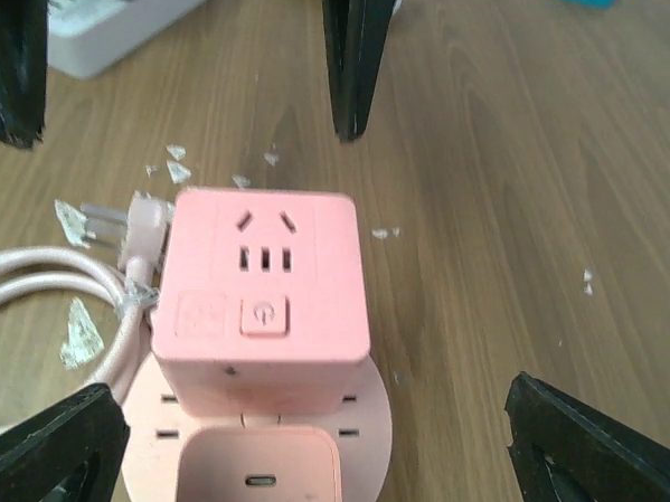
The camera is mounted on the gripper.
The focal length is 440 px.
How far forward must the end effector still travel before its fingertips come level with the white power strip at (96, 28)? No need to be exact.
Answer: 25 cm.
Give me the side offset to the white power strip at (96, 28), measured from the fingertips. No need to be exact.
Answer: Left 14 cm.
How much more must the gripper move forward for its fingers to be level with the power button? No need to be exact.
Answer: 3 cm.
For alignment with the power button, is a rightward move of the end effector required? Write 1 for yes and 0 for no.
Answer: 0
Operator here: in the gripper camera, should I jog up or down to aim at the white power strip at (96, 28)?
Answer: Up.
